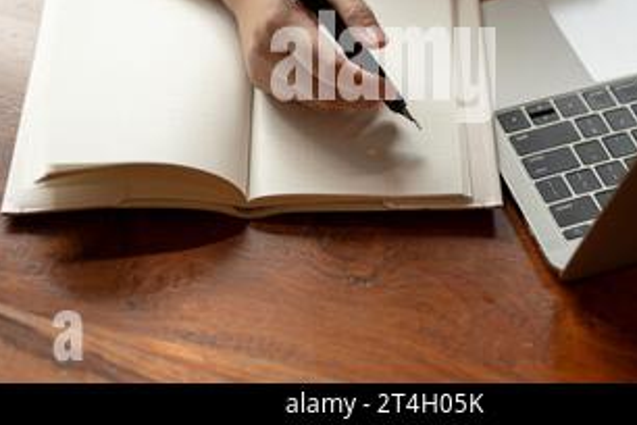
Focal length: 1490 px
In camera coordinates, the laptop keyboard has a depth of 84.3 cm.
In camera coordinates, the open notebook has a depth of 82.9 cm.
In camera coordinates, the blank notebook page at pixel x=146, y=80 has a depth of 84.5 cm.
